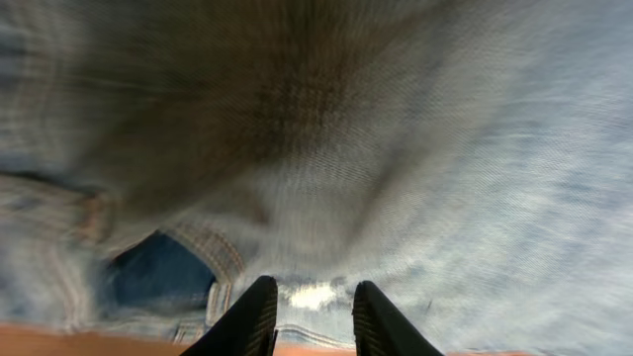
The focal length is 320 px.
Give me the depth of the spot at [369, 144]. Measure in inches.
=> 4.1
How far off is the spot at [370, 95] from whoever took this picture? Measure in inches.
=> 3.7
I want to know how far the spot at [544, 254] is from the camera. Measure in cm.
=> 14.0
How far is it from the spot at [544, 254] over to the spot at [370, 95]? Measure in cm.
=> 11.1
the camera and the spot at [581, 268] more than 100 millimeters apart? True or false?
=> True
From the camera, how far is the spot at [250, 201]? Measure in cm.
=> 11.8
